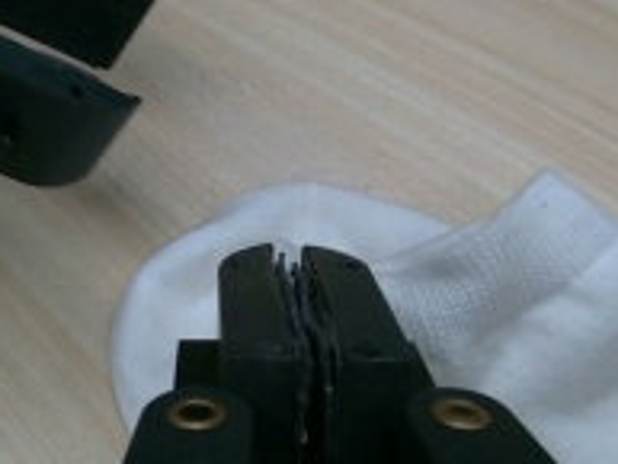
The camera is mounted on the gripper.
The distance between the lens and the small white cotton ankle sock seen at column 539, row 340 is 9.6 centimeters.
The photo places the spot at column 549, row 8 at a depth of 18.8 centimeters.
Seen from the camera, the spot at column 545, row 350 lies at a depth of 9.6 centimeters.
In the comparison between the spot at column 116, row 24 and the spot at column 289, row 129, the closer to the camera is the spot at column 116, row 24.
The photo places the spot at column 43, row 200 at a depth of 16.0 centimeters.
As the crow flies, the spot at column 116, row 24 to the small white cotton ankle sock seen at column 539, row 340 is 10.4 centimeters.
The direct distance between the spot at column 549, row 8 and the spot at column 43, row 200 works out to 13.6 centimeters.
